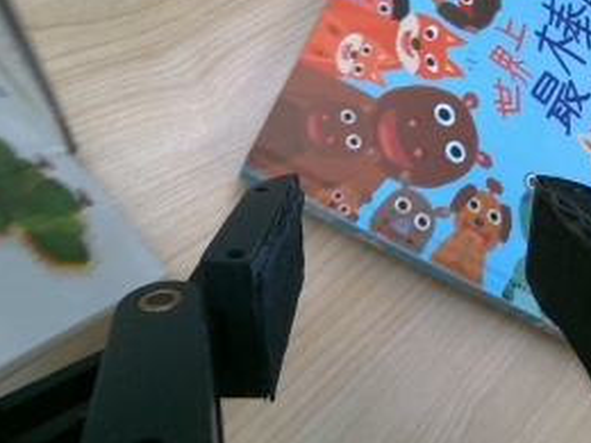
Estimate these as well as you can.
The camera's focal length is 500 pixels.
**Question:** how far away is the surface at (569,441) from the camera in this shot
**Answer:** Approximately 7.8 in

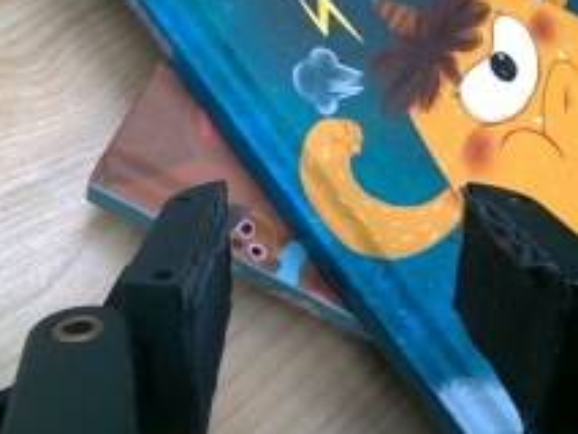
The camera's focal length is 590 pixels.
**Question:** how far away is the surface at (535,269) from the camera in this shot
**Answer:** Approximately 3.0 in

